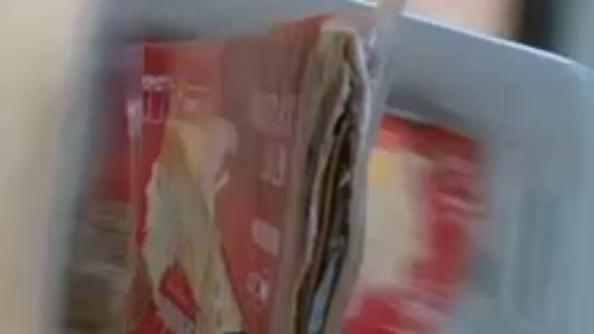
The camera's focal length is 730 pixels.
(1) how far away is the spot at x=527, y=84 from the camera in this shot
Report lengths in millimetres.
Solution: About 289 millimetres.
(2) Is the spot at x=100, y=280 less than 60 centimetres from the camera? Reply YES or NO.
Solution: YES.
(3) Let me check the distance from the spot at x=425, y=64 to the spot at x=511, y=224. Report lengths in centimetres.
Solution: About 7.5 centimetres.
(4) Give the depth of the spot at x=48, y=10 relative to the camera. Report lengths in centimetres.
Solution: About 28.1 centimetres.
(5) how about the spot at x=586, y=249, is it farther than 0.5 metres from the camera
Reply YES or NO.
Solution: NO.
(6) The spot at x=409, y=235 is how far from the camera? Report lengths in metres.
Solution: About 0.295 metres.
